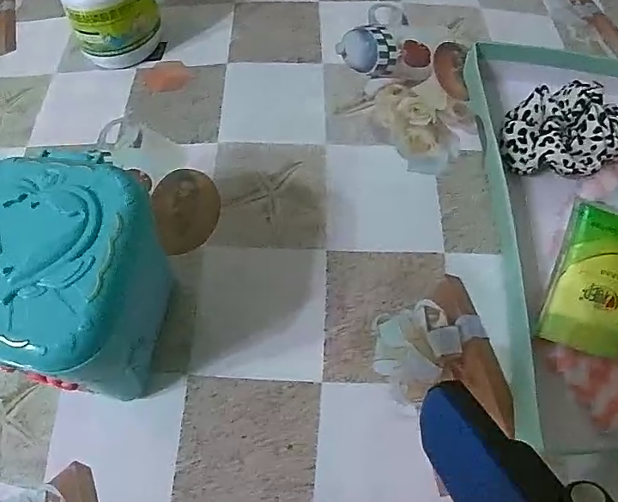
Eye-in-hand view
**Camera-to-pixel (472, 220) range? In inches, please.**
Pixel (472, 220) sits 10.9 inches from the camera.

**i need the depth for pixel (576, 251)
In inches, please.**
The range from the camera to pixel (576, 251) is 8.3 inches.

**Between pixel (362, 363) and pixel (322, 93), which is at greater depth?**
Of pixel (362, 363) and pixel (322, 93), the more remote from the camera is pixel (322, 93).

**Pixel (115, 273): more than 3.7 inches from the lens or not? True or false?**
true

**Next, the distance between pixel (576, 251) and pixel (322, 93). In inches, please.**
The distance from pixel (576, 251) to pixel (322, 93) is 7.0 inches.

